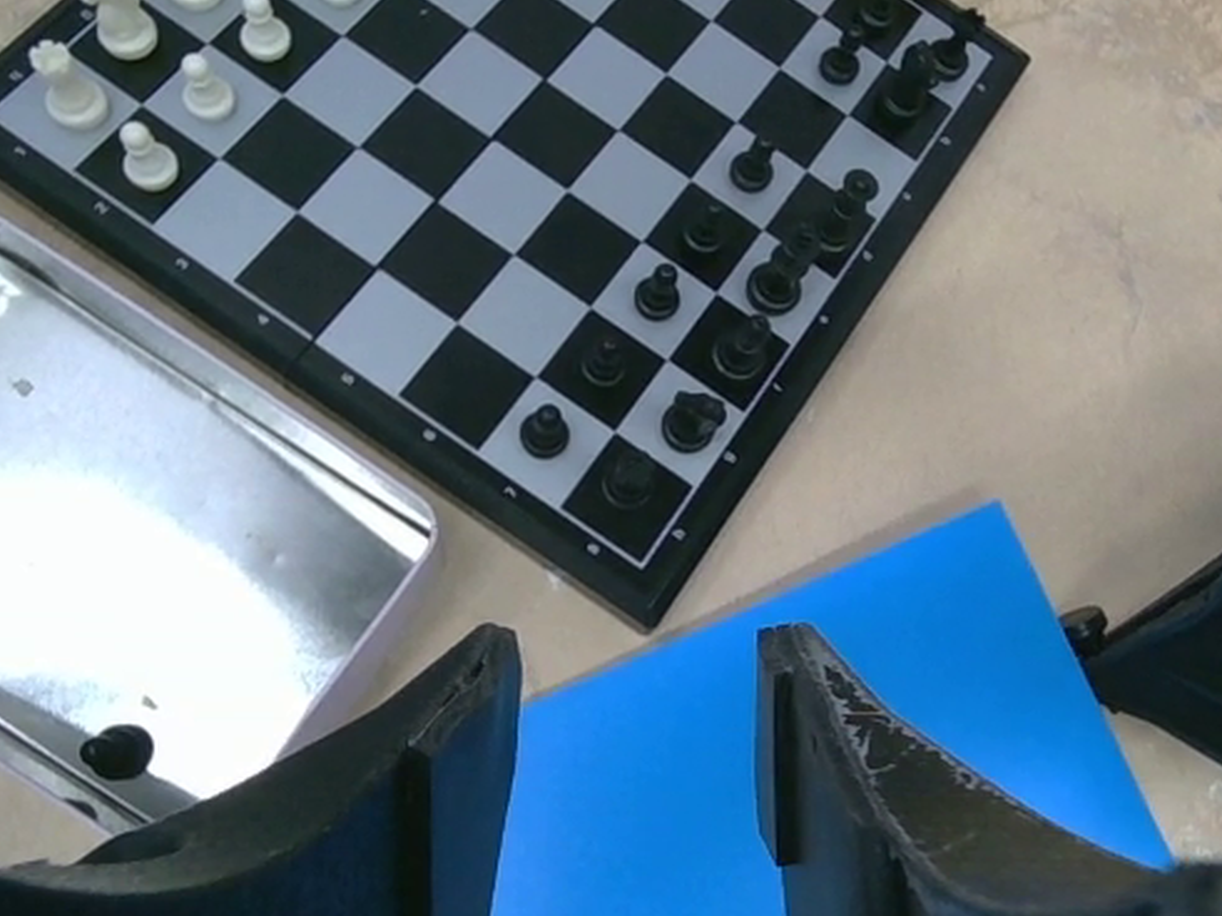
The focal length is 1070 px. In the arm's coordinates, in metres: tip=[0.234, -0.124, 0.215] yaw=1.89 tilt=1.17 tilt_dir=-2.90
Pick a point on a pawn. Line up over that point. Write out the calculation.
Pawn: pixel (145, 165)
Spot straight below the gripper: (561, 754)
Offset right in the image ≈ -0.141 m
Offset up in the image ≈ 0.178 m
Image right, in the arm's axes = (cos(yaw), sin(yaw)) = (cos(1.89), sin(1.89)) = (-0.314, 0.949)
Image up, in the arm's axes = (-sin(yaw), cos(yaw)) = (-0.949, -0.314)
Move = offset right * image right + offset up * image up = -0.141 * (-0.314, 0.949) + 0.178 * (-0.949, -0.314) = (-0.125, -0.190) m
Goal = tip + move = (0.234, -0.124) + (-0.125, -0.190) = (0.109, -0.314) m
Length of the move = sqrt((-0.125)^2 + (-0.190)^2) = 0.227 m
Lined up to begin with (within 0.02 m)? 0.227 >= 0.02, so no
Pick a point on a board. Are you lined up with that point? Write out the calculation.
Board: pixel (409, 227)
Spot straight below the gripper: (561, 754)
Offset right in the image ≈ -0.058 m
Offset up in the image ≈ 0.168 m
Image right, in the arm's axes = (cos(yaw), sin(yaw)) = (cos(1.89), sin(1.89)) = (-0.314, 0.949)
Image up, in the arm's axes = (-sin(yaw), cos(yaw)) = (-0.949, -0.314)
Move = offset right * image right + offset up * image up = -0.058 * (-0.314, 0.949) + 0.168 * (-0.949, -0.314) = (-0.141, -0.108) m
Goal = tip + move = (0.234, -0.124) + (-0.141, -0.108) = (0.093, -0.232) m
Length of the move = sqrt((-0.141)^2 + (-0.108)^2) = 0.178 m
Lined up (within 0.02 m)? 0.178 >= 0.02, so no
